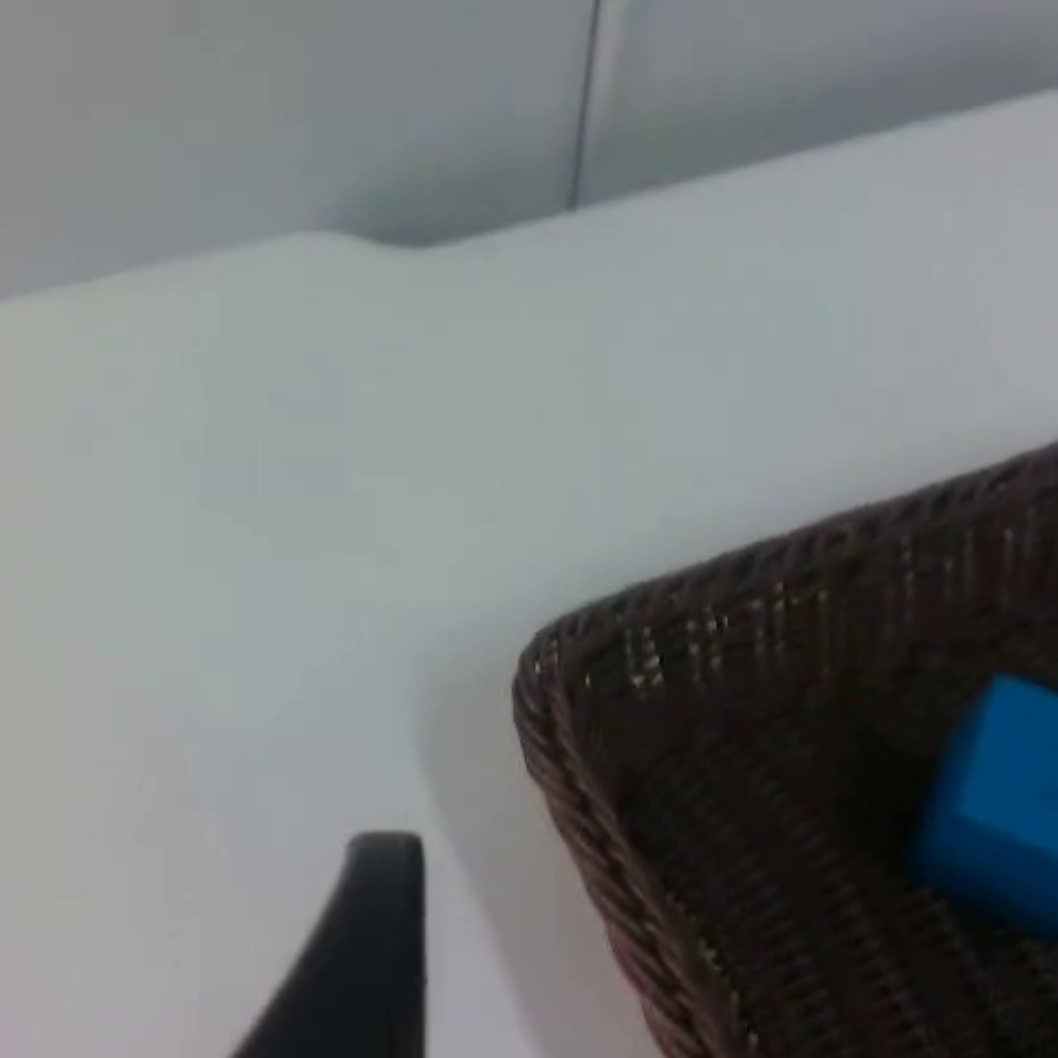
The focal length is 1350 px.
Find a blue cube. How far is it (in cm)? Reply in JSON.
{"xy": [1003, 805], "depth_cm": 37.8}
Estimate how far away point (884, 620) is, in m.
0.451
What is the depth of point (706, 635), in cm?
42.9
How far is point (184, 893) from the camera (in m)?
0.443
